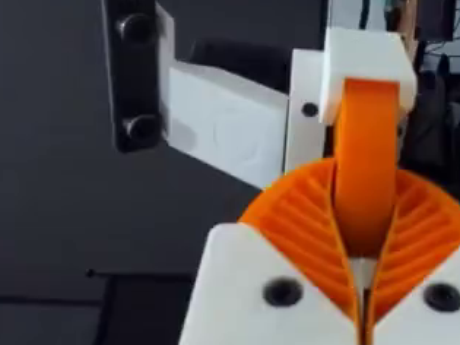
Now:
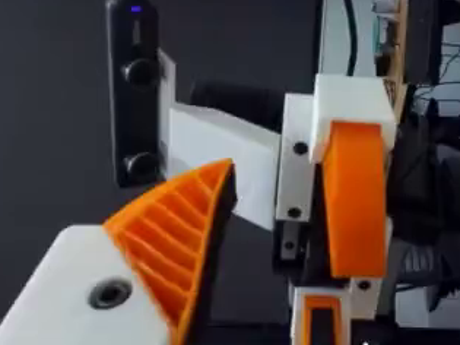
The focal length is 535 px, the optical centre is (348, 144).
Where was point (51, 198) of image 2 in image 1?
[60, 155]
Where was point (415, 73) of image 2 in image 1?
[427, 29]
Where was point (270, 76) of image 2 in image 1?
[275, 33]
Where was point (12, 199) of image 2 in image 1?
[21, 156]
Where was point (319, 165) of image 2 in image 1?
[330, 128]
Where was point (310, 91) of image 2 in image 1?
[319, 47]
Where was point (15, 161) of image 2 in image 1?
[23, 118]
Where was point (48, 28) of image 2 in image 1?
out of view
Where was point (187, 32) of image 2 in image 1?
out of view
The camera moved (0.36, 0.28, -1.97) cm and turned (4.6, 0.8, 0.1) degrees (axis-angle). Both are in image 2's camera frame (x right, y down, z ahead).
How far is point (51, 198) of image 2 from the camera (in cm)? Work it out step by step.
In image 1: (60, 155)
Lens distortion: small
Corrected for the turn = (60, 155) rotated by (-4.6, -0.8, -0.1) degrees = (49, 199)
Disparity in x = 49 - 51 = -2 px, too small to triangulate
Depth: about 236.5 cm
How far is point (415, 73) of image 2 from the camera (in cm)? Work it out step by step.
In image 1: (427, 29)
Lens distortion: small
Corrected for the turn = (427, 29) rotated by (-4.6, -0.8, -0.1) degrees = (418, 73)
Disparity in x = 418 - 415 = 3 px, too small to triangulate
Depth: about 98.5 cm
